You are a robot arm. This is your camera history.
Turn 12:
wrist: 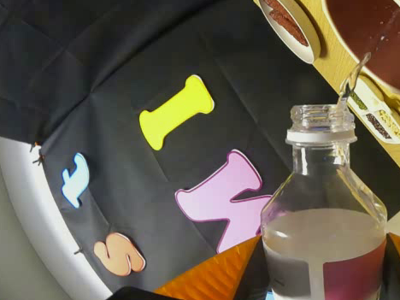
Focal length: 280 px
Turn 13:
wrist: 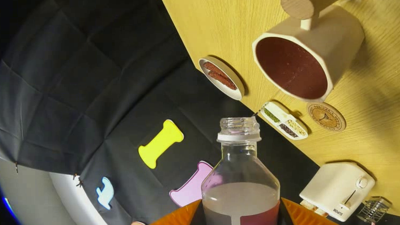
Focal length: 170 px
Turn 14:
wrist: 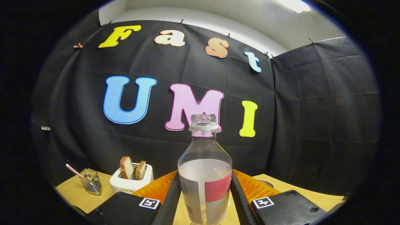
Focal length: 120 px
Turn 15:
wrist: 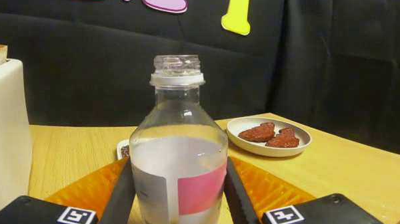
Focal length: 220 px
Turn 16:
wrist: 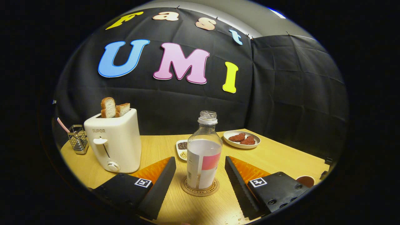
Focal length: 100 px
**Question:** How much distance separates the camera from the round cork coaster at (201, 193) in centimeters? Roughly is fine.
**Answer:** 16 cm

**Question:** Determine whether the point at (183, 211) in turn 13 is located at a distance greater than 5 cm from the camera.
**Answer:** yes

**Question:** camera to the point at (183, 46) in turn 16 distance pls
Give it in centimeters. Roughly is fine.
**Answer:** 49 cm

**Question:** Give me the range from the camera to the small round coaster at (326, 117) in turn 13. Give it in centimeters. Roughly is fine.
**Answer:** 29 cm

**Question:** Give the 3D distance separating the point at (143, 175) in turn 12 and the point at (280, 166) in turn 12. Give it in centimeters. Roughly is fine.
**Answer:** 51 cm

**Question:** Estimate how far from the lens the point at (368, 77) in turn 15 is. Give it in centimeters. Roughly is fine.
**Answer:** 76 cm

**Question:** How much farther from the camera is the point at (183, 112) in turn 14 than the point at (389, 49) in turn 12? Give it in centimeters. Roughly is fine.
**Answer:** 55 cm

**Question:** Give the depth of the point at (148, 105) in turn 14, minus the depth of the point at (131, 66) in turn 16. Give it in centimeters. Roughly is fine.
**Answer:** 23 cm

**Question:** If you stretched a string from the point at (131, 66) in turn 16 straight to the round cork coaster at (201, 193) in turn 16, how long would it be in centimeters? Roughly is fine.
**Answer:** 64 cm

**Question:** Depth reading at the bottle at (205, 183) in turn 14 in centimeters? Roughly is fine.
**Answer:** 10 cm

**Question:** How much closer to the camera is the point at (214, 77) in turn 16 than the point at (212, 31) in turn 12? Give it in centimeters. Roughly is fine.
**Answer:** 26 cm

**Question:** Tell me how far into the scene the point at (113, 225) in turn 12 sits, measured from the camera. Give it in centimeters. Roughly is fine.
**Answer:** 109 cm

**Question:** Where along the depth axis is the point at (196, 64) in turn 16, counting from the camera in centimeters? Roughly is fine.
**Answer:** 58 cm

